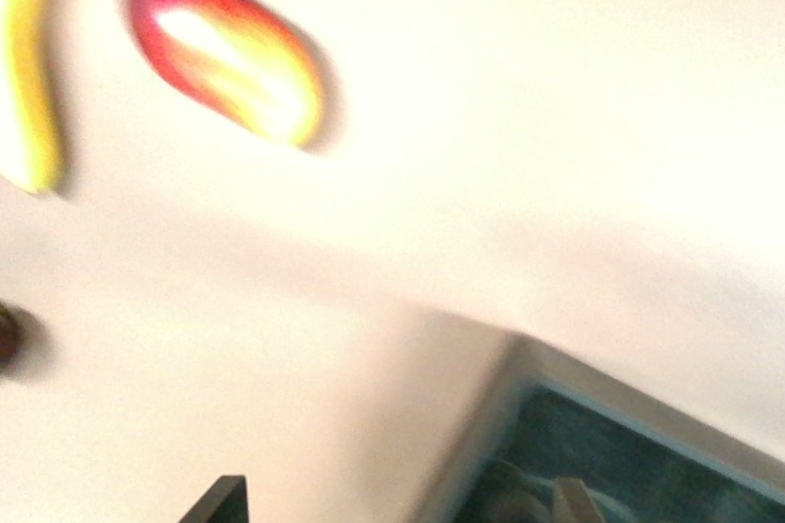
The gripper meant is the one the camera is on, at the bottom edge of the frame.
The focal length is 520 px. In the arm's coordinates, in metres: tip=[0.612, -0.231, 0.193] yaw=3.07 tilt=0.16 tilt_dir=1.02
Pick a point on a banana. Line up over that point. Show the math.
Banana: at (31, 148)
Spot straight below the gripper: (439, 332)
Offset right in the picture: about -0.252 m
Offset up in the picture: about 0.126 m
Picture right, in the arm's axes = (cos(yaw), sin(yaw)) = (cos(3.07), sin(3.07)) = (-0.997, 0.072)
Picture up, in the arm's axes = (-sin(yaw), cos(yaw)) = (-0.072, -0.997)
Move = offset right * picture right + offset up * picture up = -0.252 * (-0.997, 0.072) + 0.126 * (-0.072, -0.997) = (0.242, -0.144) m
Target = tip + move = (0.612, -0.231) + (0.242, -0.144) = (0.854, -0.375) m
Length of the move = sqrt(0.242^2 + (-0.144)^2) = 0.282 m
Lined up to begin with (within 0.02 m)? 0.282 >= 0.02, so no
